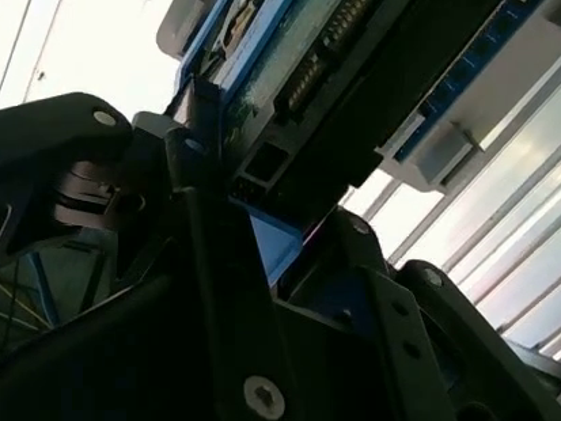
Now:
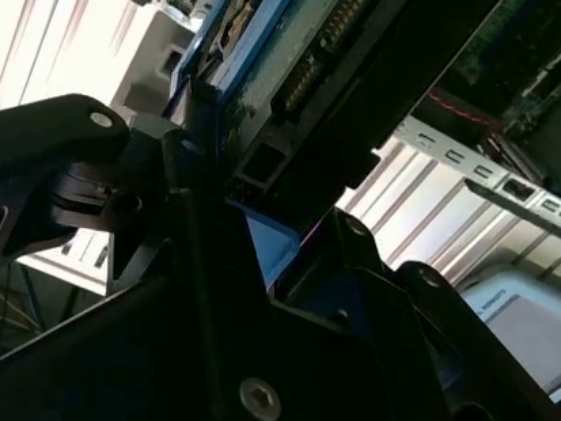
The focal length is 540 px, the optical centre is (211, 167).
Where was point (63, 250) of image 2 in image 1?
hidden
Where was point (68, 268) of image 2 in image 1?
hidden
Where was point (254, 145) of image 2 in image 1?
moved
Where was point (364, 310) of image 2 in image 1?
on the gripper
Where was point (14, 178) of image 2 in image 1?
on the gripper
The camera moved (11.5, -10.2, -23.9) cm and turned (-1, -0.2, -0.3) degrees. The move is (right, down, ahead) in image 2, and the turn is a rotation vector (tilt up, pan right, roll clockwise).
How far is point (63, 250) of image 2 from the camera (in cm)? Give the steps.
Same point in image 1: hidden, so can't triangulate
Depth: about 60.6 cm
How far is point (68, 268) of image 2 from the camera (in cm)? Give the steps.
Same point in image 1: hidden, so can't triangulate
Depth: about 62.0 cm
